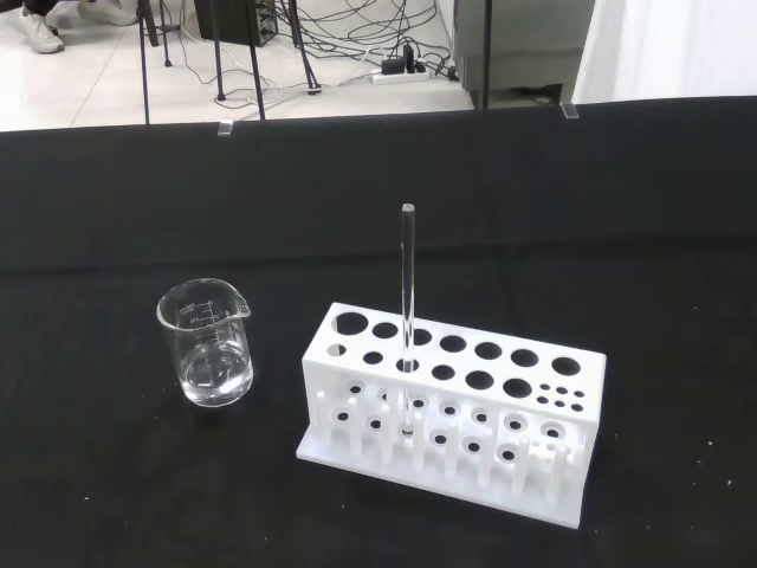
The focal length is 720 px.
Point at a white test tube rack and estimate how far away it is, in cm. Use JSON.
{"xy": [505, 407], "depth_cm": 53.1}
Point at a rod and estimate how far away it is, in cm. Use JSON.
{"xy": [408, 210], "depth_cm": 43.9}
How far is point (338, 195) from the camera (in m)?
0.90
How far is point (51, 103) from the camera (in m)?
2.76
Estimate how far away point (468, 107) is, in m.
2.70
